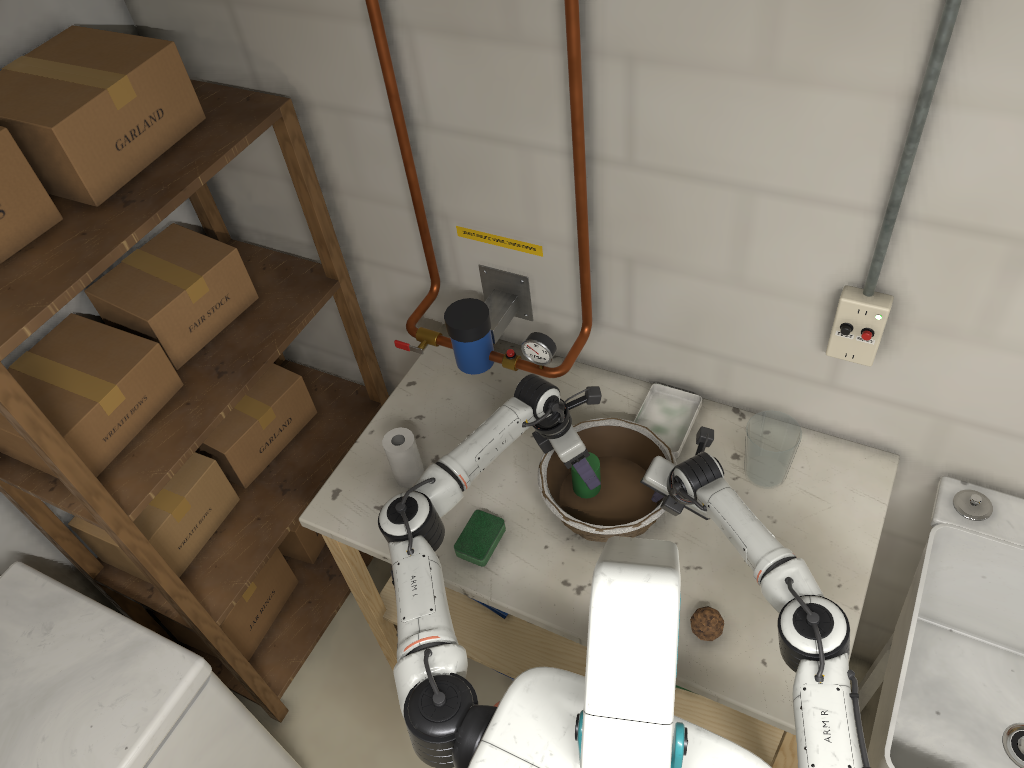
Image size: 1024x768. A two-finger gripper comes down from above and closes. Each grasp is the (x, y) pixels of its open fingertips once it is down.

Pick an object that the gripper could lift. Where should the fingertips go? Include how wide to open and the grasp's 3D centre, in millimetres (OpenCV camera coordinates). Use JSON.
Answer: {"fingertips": [[704, 601], [711, 644]], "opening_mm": 78, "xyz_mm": [330, 402, 1403]}

